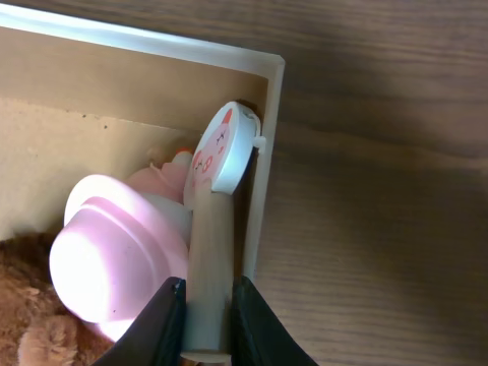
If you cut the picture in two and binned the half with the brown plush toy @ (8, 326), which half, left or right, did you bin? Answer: Left
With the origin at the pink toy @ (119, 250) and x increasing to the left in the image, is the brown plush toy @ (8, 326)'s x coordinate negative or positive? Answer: Positive
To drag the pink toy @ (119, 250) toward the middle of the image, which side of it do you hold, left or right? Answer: Right
